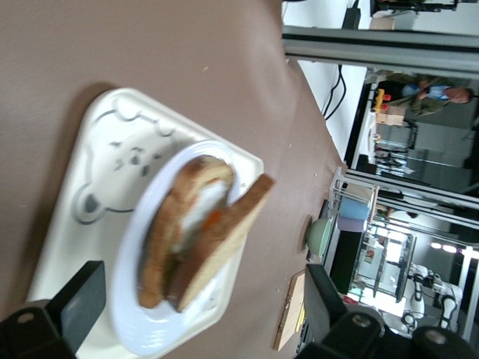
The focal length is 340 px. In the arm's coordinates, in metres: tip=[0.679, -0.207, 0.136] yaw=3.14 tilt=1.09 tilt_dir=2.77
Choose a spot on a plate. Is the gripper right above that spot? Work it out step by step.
Plate: pixel (146, 330)
Where the gripper would land: (34, 209)
Error right in the image ≈ 0.066 m
Error up in the image ≈ -0.185 m
Image right, in the arm's axes = (cos(yaw), sin(yaw)) = (cos(3.14), sin(3.14)) = (-1.000, 0.002)
Image up, in the arm's axes = (-sin(yaw), cos(yaw)) = (-0.002, -1.000)
Move = error right × image right + error up × image up = 0.066 × (-1.000, 0.002) + (-0.185) × (-0.002, -1.000) = (-0.066, 0.185) m
New position = tip + move = (0.679, -0.207) + (-0.066, 0.185) = (0.613, -0.022) m
Distance to move = √((-0.066)² + 0.185²) = 0.196 m
Lined up (within 0.02 m)? 0.196 ≥ 0.02, so no
